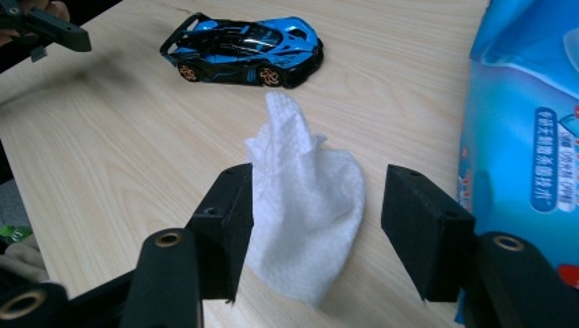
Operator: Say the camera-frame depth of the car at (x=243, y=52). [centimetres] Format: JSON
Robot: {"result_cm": 25.2}
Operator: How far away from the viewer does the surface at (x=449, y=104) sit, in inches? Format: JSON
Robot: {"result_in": 7.6}
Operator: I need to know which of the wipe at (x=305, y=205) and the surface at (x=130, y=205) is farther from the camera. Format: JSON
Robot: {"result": "surface at (x=130, y=205)"}
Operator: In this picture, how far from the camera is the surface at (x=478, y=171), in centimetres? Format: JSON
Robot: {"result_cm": 10.7}
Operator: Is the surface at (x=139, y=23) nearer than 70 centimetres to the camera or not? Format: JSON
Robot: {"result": true}
